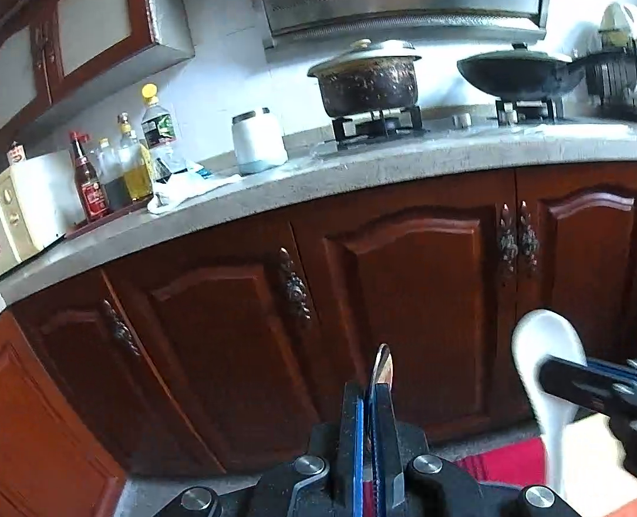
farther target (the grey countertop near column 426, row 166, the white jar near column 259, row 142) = the white jar
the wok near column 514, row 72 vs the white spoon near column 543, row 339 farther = the wok
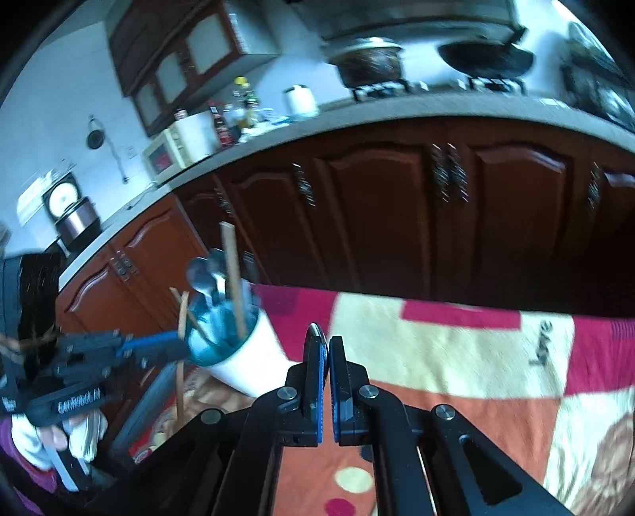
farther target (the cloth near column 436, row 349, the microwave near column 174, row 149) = the microwave
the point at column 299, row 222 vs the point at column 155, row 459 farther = the point at column 299, row 222
